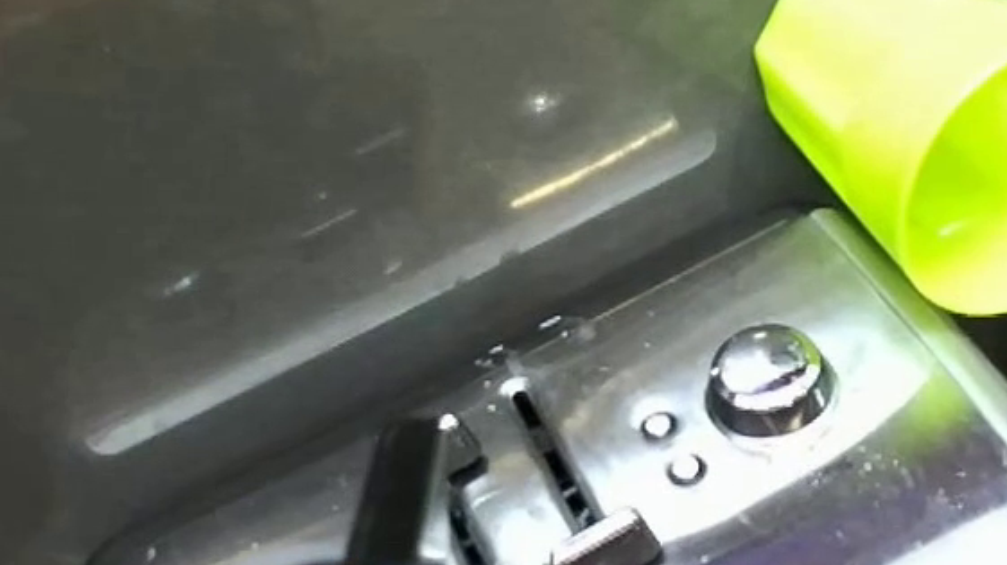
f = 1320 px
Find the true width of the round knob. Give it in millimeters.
I'd estimate 36 mm.
